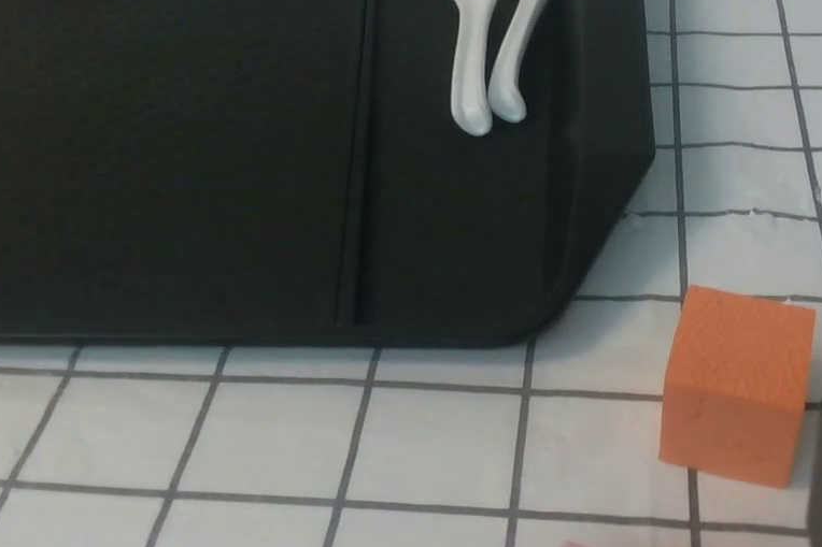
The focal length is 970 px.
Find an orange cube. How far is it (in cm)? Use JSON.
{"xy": [745, 336], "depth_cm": 24.5}
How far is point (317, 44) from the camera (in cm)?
42.5
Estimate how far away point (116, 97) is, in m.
0.406
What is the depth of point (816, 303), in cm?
30.3
